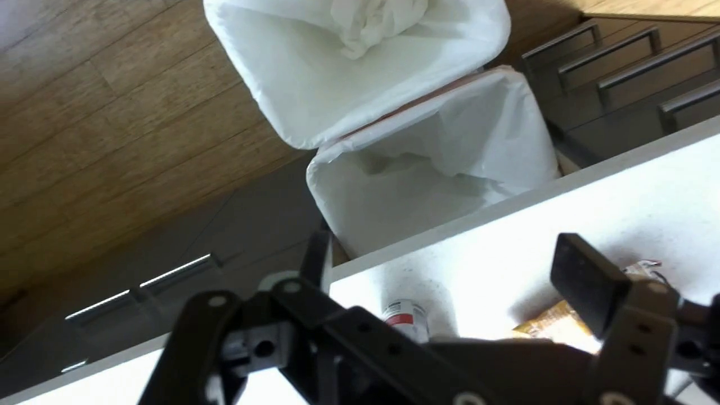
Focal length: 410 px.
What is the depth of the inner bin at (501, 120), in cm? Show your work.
Physical span ≈ 37.5 cm
Opposite edges: (321, 212), (542, 116)
Apparent span = √((542 − 321)² + (212 − 116)²) = 241 px
Distance from the camera = focal length × physical span / apparent span = 410 × 37.5 / 241 = 63.8 cm
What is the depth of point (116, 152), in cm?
142.8
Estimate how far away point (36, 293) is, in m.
1.508
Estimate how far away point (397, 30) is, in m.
0.916
